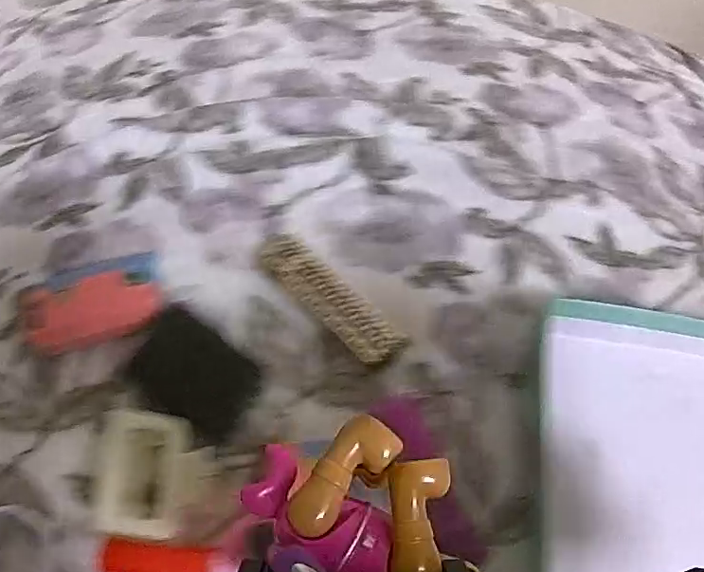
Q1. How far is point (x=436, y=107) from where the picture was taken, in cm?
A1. 37.0cm

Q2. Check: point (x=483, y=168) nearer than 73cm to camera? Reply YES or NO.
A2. YES

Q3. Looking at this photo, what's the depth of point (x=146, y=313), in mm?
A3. 265mm

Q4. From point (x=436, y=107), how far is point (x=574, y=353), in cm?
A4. 18.4cm

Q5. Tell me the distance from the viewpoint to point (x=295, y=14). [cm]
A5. 42.7cm

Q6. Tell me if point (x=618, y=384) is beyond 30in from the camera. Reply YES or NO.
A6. NO

